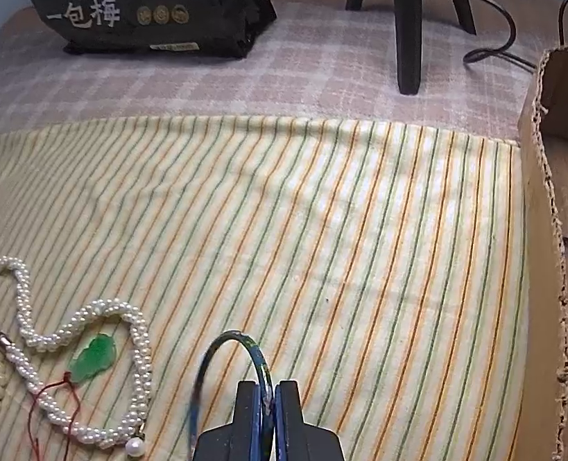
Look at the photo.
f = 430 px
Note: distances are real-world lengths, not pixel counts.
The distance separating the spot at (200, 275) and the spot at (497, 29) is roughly 32 cm.
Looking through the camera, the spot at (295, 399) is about 11 cm away.
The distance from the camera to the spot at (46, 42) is 42 cm.
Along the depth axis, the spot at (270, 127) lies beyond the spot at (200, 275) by 4 cm.
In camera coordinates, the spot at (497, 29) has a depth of 31 cm.
